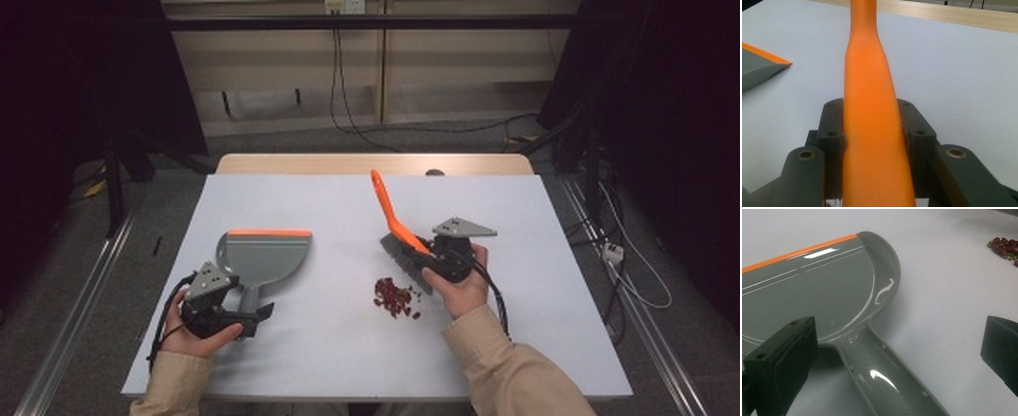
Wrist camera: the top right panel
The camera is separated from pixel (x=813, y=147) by 7.2 cm.
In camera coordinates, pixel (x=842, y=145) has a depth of 7.8 cm.
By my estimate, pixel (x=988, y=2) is 127.3 cm from the camera.
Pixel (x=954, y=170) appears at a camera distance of 6.5 cm.
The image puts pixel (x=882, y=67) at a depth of 10.9 cm.
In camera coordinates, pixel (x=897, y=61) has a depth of 27.7 cm.
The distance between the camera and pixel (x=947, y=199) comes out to 6.6 cm.
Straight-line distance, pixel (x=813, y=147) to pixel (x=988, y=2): 143.3 cm.
